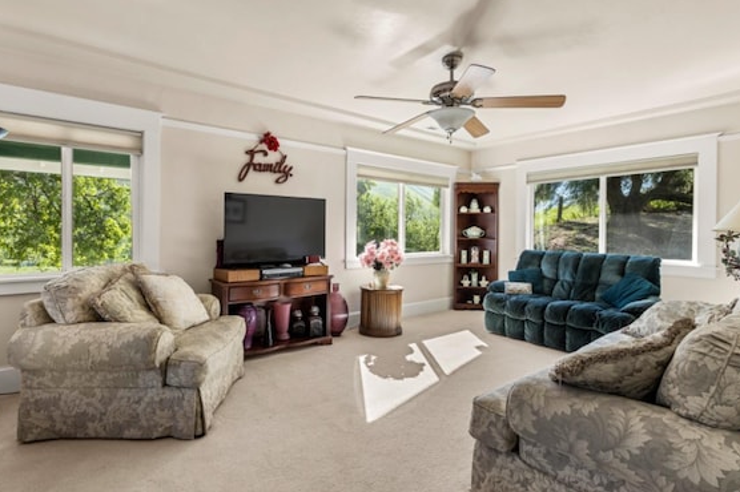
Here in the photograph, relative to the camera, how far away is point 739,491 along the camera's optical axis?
1093mm

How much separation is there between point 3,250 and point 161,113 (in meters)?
1.60

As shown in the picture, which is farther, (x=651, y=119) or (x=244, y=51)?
(x=651, y=119)

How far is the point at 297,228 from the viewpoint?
12.9 ft

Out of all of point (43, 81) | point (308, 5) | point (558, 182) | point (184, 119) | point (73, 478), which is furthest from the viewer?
point (558, 182)

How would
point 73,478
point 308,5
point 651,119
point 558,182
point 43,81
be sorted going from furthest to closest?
point 558,182 > point 651,119 > point 43,81 > point 308,5 > point 73,478

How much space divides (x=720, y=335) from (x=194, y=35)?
10.4 ft

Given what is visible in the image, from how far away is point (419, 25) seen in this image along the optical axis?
246 centimetres

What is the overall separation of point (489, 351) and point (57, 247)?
3.93 meters

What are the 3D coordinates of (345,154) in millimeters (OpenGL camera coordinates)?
(-305, 1106, -4619)

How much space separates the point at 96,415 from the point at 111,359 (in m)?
0.35

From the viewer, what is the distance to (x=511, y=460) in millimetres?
1611

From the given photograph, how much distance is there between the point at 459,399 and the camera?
112 inches

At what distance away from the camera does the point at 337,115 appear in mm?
4270

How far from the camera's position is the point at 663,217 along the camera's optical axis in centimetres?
446

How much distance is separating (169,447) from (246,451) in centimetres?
43

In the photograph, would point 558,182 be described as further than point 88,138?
Yes

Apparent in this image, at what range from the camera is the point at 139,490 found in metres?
1.77

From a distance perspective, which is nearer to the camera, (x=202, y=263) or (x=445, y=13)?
(x=445, y=13)

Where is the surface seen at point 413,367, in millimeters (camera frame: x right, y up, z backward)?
(372, -1062, -3440)

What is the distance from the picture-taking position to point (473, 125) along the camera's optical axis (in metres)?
3.40

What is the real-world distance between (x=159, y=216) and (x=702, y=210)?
5359 millimetres

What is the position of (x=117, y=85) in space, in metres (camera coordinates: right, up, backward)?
(-2.12, 1.35, -3.11)
